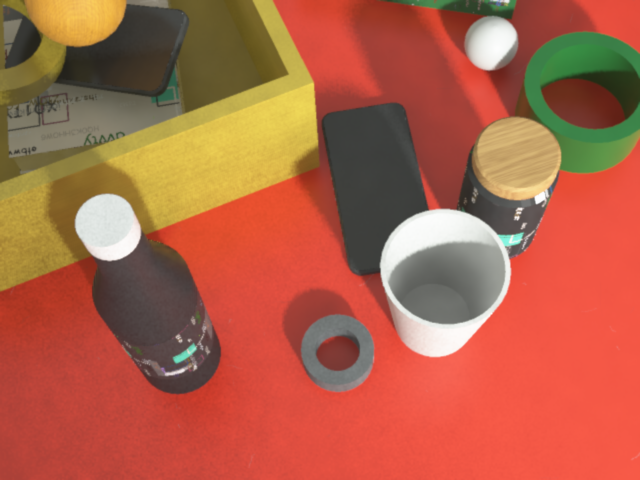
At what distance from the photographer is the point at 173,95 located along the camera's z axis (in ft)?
2.469

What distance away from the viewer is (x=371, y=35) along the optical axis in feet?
2.645

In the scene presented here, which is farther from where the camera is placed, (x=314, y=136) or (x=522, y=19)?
(x=522, y=19)

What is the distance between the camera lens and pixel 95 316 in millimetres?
712

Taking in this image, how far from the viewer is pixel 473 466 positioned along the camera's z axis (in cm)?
65.8

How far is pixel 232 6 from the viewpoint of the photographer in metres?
0.786

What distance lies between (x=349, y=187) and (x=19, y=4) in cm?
29.2

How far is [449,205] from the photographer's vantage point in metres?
0.740

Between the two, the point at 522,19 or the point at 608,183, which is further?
the point at 522,19

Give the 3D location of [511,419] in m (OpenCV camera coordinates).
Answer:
(0.134, 0.126, 0.671)

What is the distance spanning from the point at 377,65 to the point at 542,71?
0.137 metres

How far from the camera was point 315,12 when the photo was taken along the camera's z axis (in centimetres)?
81.8

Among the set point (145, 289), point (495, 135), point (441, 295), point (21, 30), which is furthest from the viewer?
point (21, 30)

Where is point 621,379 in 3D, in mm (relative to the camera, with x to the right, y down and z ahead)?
(215, 99, 680)

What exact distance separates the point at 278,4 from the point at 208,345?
0.328 metres

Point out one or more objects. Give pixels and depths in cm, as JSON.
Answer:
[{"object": "jar", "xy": [511, 179], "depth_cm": 61.7}]

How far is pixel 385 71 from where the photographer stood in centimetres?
79.1

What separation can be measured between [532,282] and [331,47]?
0.854ft
